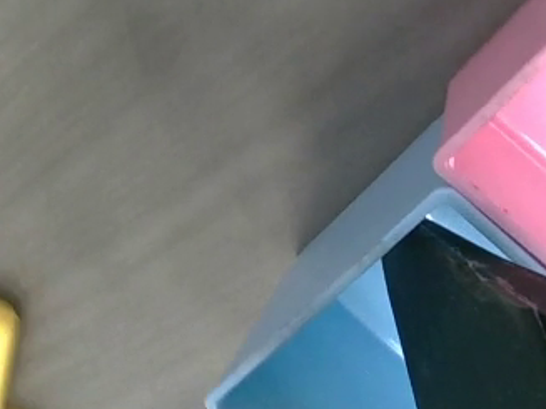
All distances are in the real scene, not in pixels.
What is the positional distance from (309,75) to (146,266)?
88 millimetres

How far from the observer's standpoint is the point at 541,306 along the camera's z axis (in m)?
0.094

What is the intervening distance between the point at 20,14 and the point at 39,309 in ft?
0.362

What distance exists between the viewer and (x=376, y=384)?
7.03 inches

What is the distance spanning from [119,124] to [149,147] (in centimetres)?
1.3

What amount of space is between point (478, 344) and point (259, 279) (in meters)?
0.115

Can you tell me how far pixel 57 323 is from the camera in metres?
0.245

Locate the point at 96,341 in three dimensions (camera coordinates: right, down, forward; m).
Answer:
(-0.066, 0.050, 0.243)

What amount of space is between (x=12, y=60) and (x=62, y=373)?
0.121 m

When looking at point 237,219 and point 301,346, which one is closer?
point 301,346

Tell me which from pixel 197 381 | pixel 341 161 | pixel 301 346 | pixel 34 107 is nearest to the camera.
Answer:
pixel 301 346

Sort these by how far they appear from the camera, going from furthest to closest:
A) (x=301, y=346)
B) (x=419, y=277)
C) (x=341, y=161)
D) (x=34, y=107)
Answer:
(x=34, y=107) → (x=341, y=161) → (x=301, y=346) → (x=419, y=277)

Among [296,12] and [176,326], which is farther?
[176,326]

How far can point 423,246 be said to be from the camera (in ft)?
0.426

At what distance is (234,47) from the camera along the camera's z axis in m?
0.192

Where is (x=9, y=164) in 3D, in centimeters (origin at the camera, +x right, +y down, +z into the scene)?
(-9.5, -1.4, 22.7)

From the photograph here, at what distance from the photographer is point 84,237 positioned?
0.229 metres

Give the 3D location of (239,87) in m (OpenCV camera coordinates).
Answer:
(-0.010, -0.035, 0.196)

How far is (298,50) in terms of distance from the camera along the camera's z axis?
0.188 metres

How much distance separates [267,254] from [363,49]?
71 mm

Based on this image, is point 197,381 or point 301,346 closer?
point 301,346

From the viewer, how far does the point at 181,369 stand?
9.35 inches

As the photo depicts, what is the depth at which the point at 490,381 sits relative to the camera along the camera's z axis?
0.105m
